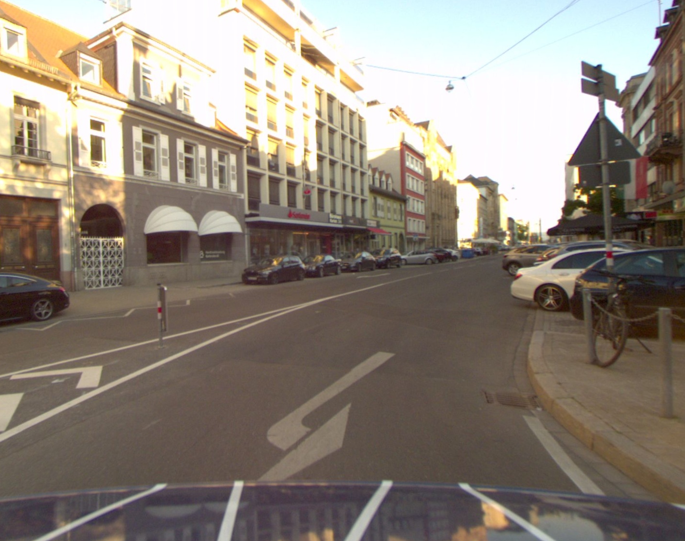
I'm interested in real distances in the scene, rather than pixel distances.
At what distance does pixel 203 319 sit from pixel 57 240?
345 inches

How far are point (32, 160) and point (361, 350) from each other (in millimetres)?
14187

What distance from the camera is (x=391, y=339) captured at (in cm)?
861

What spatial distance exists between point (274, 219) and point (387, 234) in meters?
19.8

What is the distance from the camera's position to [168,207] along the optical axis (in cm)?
2015

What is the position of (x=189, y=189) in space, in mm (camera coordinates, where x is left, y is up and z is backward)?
(8125, 4308, -21953)

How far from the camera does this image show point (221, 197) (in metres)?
24.6

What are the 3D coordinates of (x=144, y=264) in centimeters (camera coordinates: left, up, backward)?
(923, 28, -1894)

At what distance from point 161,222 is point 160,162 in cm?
321

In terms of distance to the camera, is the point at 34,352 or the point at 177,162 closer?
the point at 34,352

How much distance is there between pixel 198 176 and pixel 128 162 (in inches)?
193

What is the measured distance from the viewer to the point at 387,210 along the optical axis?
55.0m

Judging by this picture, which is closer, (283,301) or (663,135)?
(283,301)

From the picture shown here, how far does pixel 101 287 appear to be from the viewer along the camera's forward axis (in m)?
18.6

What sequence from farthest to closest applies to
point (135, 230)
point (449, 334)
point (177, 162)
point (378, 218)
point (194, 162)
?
1. point (378, 218)
2. point (194, 162)
3. point (177, 162)
4. point (135, 230)
5. point (449, 334)

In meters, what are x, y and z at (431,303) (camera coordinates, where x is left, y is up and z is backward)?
(-2.47, -0.97, -14.18)

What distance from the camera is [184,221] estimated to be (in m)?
19.7

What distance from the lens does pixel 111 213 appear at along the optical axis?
59.0 feet

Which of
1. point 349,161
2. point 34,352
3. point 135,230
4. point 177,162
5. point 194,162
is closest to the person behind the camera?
point 34,352

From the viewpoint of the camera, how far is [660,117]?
4207 cm

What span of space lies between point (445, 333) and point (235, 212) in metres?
19.1

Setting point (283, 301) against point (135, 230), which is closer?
point (283, 301)

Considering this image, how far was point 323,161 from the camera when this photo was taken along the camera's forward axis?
39022 mm
